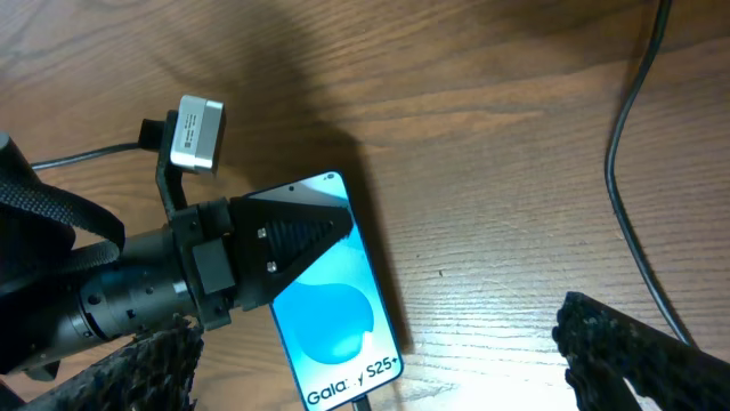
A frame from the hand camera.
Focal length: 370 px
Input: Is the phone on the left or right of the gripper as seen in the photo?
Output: The phone? left.
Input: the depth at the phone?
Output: The depth is 25.9 cm.
